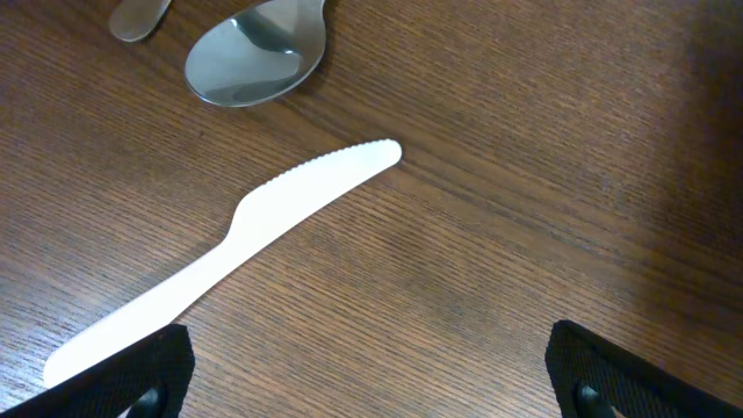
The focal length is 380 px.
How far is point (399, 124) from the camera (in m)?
0.164
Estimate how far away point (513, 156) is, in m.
0.163
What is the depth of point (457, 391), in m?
0.157
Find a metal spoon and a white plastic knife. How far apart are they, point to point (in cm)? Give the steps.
Metal spoon: at (253, 57), depth ≈ 15.0 cm
White plastic knife: at (290, 197), depth ≈ 16.0 cm
Difference across the image ≈ 5.7 cm
Depth difference = 16.0 - 15.0 = 1.0 cm
Distance = √(difference across the image² + depth difference²) = √(5.7² + 1.0²) = 5.8 cm
